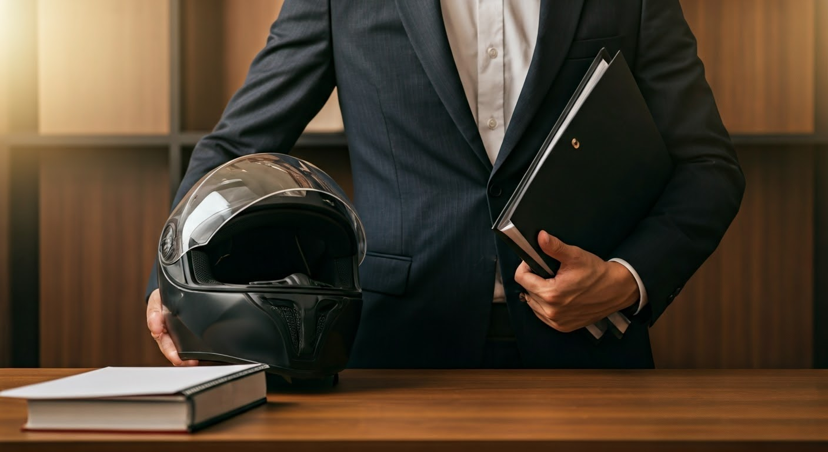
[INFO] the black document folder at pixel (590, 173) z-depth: 1.359 metres
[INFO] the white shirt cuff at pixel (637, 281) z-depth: 1.431 metres
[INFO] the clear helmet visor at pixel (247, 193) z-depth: 1.226 metres
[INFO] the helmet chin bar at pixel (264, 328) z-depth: 1.181 metres
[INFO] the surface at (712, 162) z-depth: 1.563 metres
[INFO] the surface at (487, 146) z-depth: 1.618 metres
